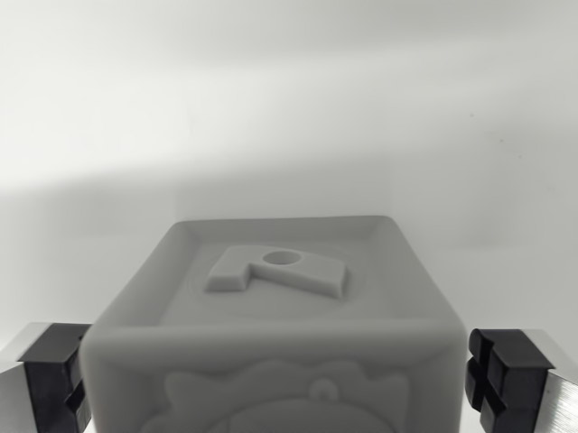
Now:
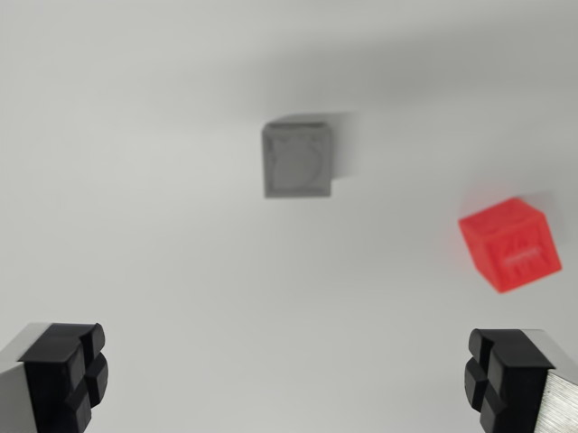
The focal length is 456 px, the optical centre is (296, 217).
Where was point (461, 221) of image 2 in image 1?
out of view
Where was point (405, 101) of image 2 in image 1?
out of view
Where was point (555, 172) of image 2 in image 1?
out of view
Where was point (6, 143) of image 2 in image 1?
out of view
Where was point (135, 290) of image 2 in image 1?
out of view
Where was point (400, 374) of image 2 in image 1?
out of view
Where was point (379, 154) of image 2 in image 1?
[565, 317]
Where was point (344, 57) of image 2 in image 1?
out of view
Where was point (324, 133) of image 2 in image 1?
[426, 342]
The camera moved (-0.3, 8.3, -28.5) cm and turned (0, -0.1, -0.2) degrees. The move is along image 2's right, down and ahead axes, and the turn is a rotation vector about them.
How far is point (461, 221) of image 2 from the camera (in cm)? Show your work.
In image 1: out of view, so can't triangulate
Depth ≈ 41.9 cm
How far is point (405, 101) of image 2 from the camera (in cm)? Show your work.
In image 1: out of view, so can't triangulate
Depth ≈ 39.4 cm
